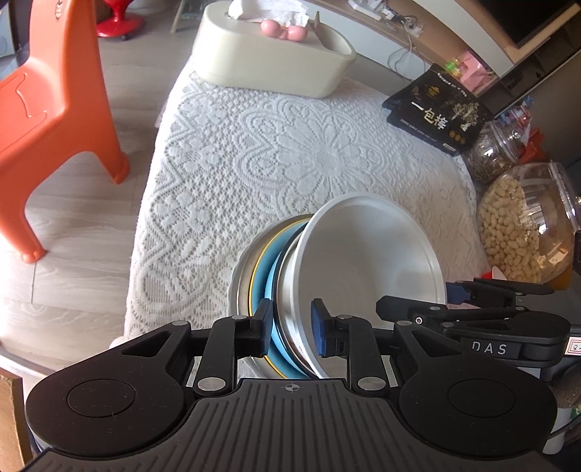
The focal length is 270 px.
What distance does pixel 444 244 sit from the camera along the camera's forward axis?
437 millimetres

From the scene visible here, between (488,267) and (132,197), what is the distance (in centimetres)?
89.4

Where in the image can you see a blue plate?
(263, 276)

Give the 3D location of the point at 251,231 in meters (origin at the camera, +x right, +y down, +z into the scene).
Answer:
(-0.044, -0.009, 0.294)

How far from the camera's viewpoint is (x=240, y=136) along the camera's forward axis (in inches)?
13.16

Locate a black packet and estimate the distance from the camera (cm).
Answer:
[439,109], 45.8 cm

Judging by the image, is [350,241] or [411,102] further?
[411,102]

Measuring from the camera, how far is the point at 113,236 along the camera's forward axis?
58.5 centimetres

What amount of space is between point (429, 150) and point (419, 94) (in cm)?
14.1

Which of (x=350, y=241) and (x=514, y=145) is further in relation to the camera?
(x=514, y=145)

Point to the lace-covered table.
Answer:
(291, 153)

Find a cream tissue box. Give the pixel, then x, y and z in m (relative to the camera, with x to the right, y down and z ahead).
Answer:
[272, 58], at (-0.025, -0.248, 0.313)

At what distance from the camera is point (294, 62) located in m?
0.33

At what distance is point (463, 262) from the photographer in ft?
1.46

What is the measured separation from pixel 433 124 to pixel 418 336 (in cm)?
55.5

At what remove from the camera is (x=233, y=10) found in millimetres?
268

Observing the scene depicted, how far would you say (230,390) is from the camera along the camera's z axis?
0.195 ft

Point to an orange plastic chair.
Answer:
(55, 91)

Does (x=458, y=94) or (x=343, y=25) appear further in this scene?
(x=343, y=25)

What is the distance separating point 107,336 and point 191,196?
0.48 meters

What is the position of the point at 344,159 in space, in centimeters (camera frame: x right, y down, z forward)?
(8.0, -12.2, 39.7)

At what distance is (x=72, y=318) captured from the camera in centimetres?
47.4

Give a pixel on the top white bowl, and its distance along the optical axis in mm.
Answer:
(367,261), 208 mm
